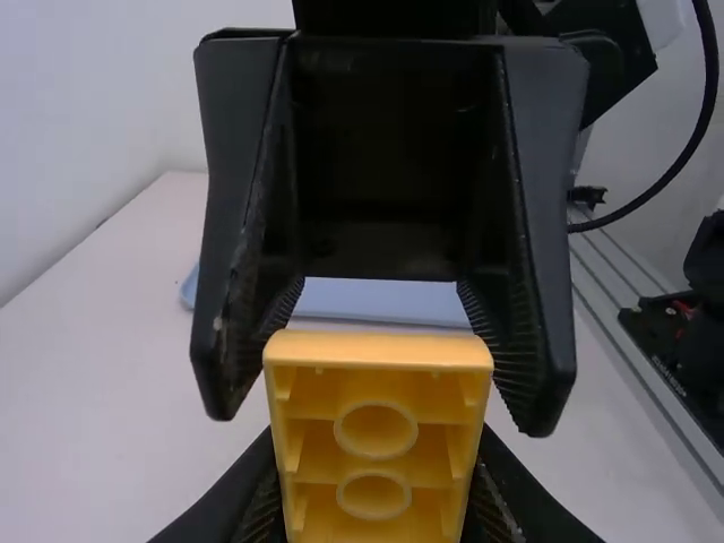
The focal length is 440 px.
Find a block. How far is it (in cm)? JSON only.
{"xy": [378, 413], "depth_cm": 6.6}
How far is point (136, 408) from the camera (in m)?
0.376
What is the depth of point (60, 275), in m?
0.540
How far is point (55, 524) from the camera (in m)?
0.291
